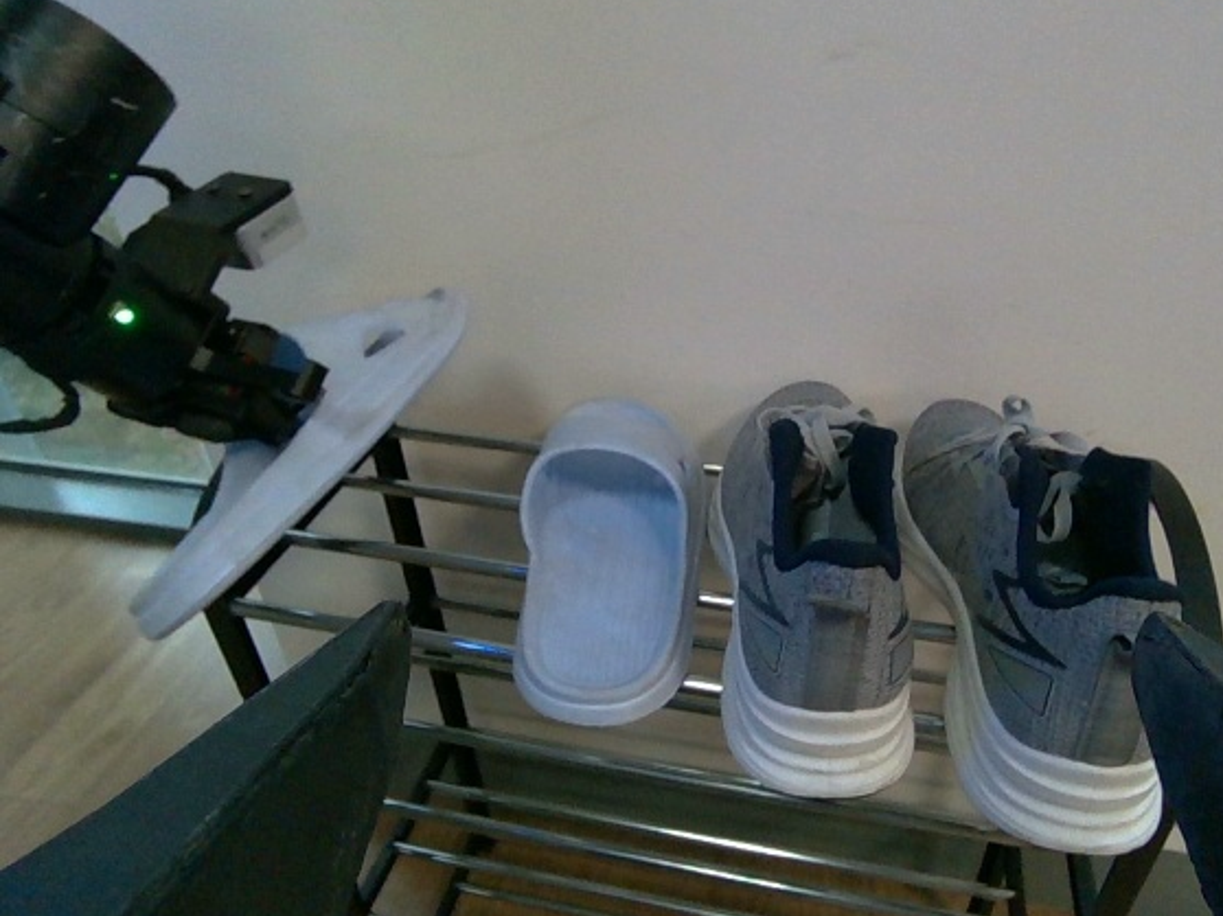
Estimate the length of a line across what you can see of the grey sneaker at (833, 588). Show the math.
Actual size ≈ 7.0 cm
Edges: (735, 596), (899, 584)
Size in pixels = sqrt((899 - 735)^2 + (596 - 584)^2) = 164 px
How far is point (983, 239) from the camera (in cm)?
46.8
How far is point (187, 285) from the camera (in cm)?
34.7
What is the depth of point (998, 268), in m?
0.47
